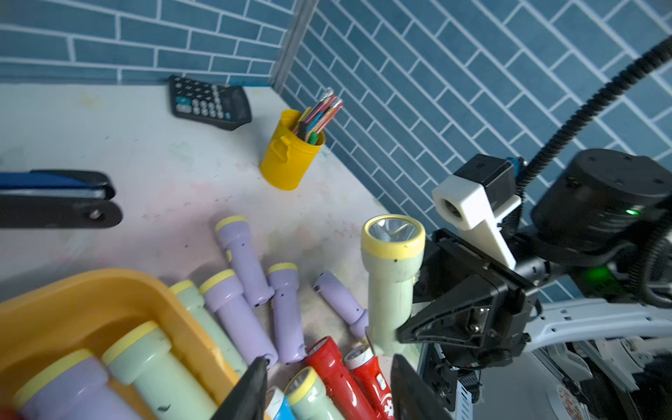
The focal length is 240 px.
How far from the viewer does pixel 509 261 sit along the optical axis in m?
0.20

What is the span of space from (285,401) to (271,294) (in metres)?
0.12

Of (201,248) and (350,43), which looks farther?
(350,43)

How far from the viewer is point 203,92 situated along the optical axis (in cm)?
48.6

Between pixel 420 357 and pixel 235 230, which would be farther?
pixel 420 357

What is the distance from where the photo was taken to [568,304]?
0.36 meters

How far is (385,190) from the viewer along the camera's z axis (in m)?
0.73

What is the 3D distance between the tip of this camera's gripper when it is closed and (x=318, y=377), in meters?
0.22

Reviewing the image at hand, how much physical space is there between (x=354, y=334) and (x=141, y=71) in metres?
0.60

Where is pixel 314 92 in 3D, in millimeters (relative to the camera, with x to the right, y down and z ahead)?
(-42, -376, 716)

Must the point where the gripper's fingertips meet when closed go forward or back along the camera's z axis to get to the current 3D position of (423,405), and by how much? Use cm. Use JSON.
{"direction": "back", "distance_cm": 2.9}

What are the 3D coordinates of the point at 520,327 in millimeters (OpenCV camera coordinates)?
(155, 77, 189)

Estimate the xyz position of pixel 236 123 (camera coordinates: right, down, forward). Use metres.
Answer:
(-0.192, -0.197, 0.488)

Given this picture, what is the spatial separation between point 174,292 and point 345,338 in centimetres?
25.4

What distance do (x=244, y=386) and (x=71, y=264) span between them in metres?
0.30

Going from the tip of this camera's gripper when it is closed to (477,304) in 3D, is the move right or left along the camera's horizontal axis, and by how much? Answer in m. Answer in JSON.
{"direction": "right", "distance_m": 0.119}

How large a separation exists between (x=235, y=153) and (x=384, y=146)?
41.3 cm

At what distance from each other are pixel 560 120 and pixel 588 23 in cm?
14.9

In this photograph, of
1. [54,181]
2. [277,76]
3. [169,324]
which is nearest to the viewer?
[169,324]

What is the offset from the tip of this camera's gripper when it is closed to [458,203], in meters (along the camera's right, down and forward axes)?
(0.096, -0.065, 0.078)

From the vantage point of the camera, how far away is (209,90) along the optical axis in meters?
0.50

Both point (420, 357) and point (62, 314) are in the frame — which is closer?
point (62, 314)

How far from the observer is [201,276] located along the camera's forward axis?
1.022 ft

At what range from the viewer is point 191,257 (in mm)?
318

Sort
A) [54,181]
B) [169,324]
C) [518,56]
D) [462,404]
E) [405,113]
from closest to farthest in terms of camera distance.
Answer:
[169,324] → [54,181] → [462,404] → [518,56] → [405,113]

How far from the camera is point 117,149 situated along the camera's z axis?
34.4 cm

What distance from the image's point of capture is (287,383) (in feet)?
0.98
